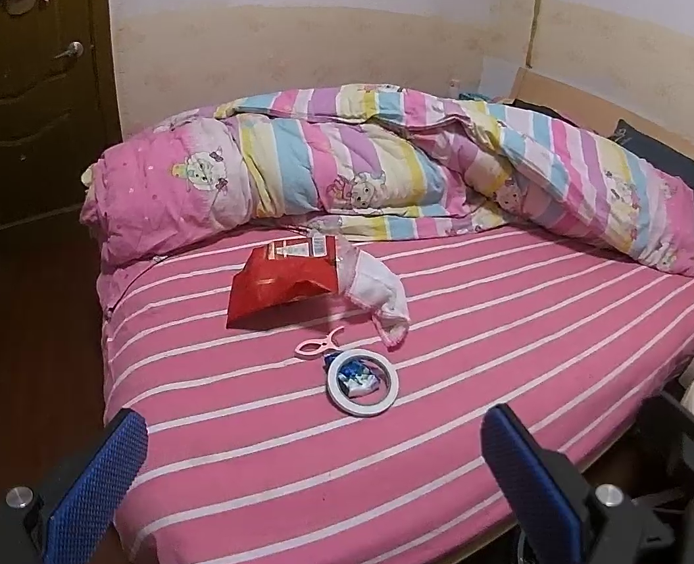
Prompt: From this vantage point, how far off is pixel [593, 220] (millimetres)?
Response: approx. 914mm

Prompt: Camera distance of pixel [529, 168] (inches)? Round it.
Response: approx. 35in

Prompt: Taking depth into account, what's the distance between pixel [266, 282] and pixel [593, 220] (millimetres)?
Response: approx. 845mm

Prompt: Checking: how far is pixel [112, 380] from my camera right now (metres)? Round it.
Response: approx. 0.59m

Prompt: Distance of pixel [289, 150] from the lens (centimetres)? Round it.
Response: approx. 86cm

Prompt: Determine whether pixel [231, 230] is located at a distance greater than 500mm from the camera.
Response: yes

